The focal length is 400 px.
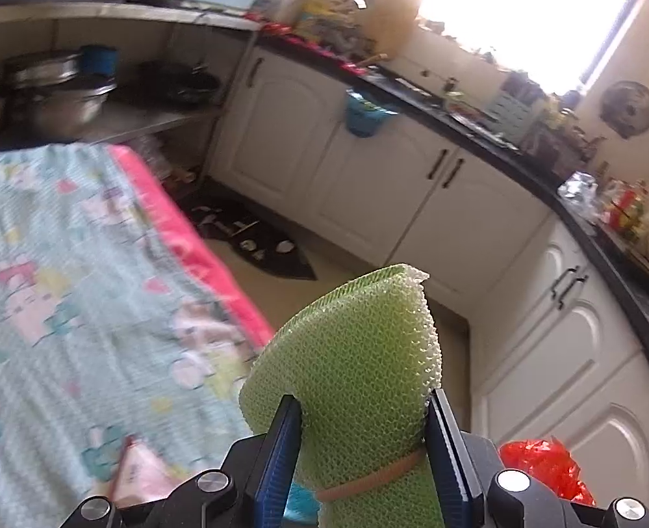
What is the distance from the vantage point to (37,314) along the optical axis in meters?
0.30

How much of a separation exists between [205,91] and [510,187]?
1.12 m

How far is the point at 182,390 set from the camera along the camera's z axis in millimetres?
314

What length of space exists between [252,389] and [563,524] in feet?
0.34

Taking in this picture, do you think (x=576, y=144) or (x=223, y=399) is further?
(x=576, y=144)

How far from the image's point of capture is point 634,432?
48.4cm

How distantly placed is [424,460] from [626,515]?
6.2 cm

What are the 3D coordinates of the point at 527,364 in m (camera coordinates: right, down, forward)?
(0.560, 0.267, 0.977)

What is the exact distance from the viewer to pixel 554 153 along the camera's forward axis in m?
1.58

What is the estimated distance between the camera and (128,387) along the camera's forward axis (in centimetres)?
29.4

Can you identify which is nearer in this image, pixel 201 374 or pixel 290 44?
pixel 201 374

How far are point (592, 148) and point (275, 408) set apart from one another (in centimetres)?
197.9

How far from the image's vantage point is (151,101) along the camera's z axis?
1.21 m

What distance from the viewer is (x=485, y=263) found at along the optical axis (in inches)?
57.38

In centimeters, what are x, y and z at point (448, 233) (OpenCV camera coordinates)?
(46.3, -12.0, 145.7)

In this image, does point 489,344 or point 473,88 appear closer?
point 489,344

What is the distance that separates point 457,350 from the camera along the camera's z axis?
1.51 meters

